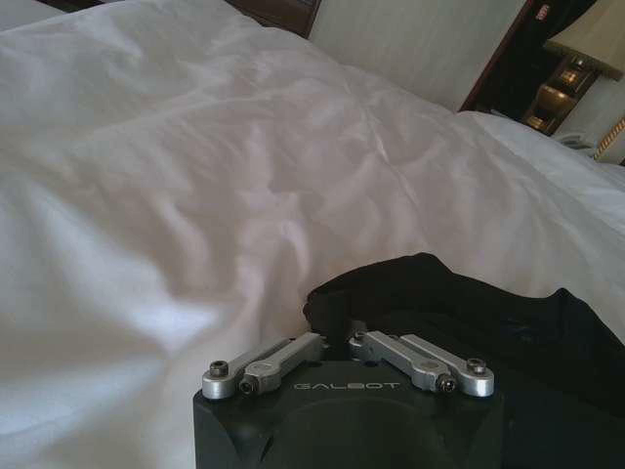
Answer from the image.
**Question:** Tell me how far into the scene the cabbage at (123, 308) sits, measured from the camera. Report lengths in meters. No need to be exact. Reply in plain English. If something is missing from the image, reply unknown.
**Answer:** unknown

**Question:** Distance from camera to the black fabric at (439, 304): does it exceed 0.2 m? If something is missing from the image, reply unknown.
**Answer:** yes

